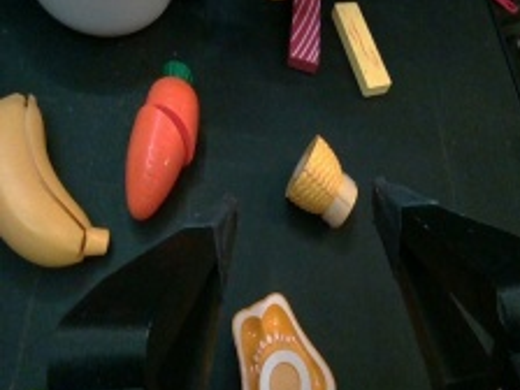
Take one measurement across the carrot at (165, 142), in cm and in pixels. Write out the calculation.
Actual span ~ 3.6 cm
Opposite edges: (131, 134), (194, 149)
Apparent span = sqrt((194 - 131)**2 + (149 - 134)**2) = 65 px
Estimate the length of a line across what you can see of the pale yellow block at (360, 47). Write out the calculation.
Actual span ~ 2.7 cm
Opposite edges: (347, 53), (375, 41)
Apparent span = sqrt((375 - 347)**2 + (53 - 41)**2) = 30 px
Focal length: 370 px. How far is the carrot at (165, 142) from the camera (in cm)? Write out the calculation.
Depth = focal length * actual span / apparent span = 370 * 3.6 / 65 = 20.5 cm
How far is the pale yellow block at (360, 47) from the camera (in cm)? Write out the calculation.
Depth = focal length * actual span / apparent span = 370 * 2.7 / 30 = 33.3 cm
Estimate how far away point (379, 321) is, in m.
0.235
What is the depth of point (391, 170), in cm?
28.4
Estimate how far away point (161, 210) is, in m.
0.224
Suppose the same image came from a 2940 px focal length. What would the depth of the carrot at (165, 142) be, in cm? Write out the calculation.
Depth = focal length * actual span / apparent span = 2940 * 3.6 / 65 = 162.8 cm
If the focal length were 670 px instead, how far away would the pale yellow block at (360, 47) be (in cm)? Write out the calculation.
Depth = focal length * actual span / apparent span = 670 * 2.7 / 30 = 60.3 cm
